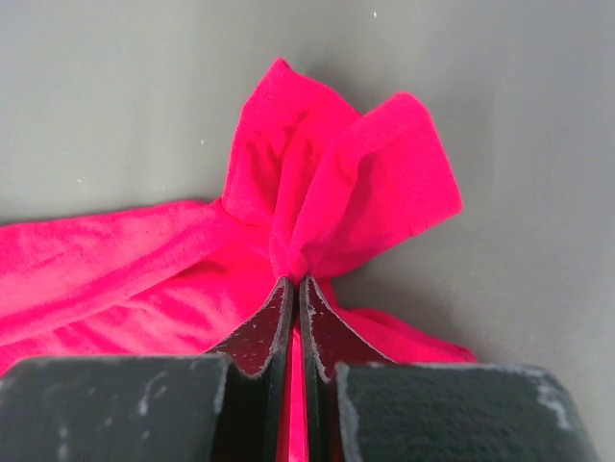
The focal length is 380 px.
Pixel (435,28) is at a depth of 152 mm.
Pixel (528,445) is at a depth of 29 mm.
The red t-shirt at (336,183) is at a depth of 148 mm.
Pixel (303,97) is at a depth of 158 mm.
